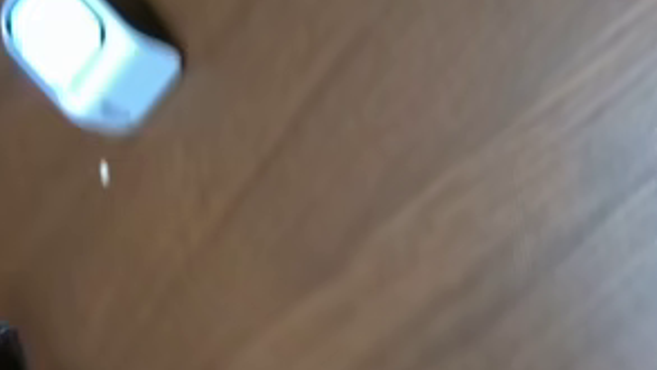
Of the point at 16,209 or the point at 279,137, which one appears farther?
the point at 16,209

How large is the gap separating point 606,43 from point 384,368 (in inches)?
9.62

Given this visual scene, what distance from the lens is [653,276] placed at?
0.388 metres

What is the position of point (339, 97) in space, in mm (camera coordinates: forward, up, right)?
(507, 62, 8)

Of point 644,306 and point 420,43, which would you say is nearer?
point 644,306

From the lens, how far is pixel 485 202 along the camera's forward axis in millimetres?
444

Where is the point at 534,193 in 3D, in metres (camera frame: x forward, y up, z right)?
(0.426, -0.005, 0.122)

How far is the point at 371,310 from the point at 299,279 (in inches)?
2.39

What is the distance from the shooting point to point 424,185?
18.39 inches

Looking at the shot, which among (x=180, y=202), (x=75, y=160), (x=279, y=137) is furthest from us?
(x=75, y=160)

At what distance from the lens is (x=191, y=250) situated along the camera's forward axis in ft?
1.912

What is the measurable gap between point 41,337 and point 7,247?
99 mm

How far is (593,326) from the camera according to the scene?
1.332 feet

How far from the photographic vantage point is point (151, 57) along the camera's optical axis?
1.852 feet

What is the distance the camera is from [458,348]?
45.2 cm

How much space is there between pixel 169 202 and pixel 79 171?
119mm

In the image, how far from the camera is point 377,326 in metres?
0.485

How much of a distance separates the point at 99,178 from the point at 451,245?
1.114 ft

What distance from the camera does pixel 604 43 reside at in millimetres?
403

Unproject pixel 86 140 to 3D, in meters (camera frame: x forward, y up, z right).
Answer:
(0.661, 0.042, -0.216)

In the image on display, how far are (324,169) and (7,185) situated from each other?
1.237ft

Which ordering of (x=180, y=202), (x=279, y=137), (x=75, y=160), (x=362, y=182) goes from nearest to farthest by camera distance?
(x=362, y=182)
(x=279, y=137)
(x=180, y=202)
(x=75, y=160)

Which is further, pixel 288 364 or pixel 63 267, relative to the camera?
pixel 63 267
